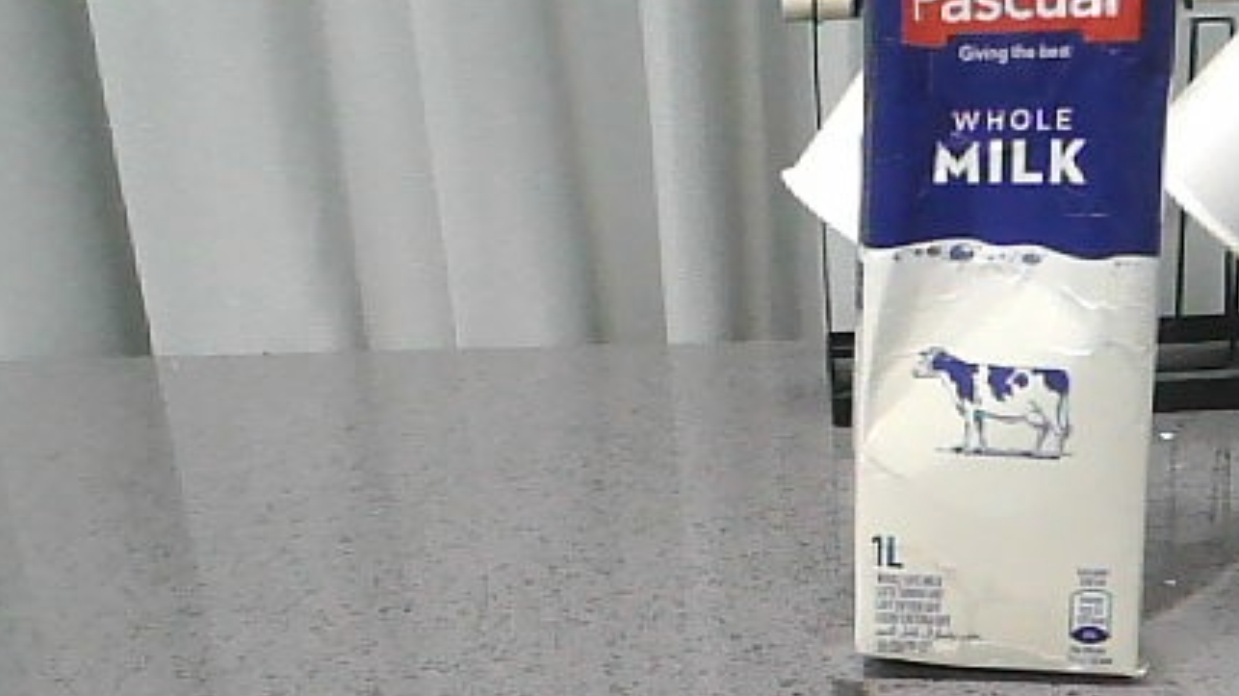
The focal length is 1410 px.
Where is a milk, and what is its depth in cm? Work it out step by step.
Position in the image: (1020, 7)
Edges: (866, 269), (1158, 273)
Size in the image = sqrt((1158 - 866)^2 + (273 - 269)^2) = 292 px
True size ≈ 6.9 cm
Distance = focal length * true size / size in the image = 1410 * 6.9 / 292 = 33.3 cm
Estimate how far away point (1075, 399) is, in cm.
34.2
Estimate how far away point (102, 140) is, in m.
0.777
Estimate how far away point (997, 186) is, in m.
0.331
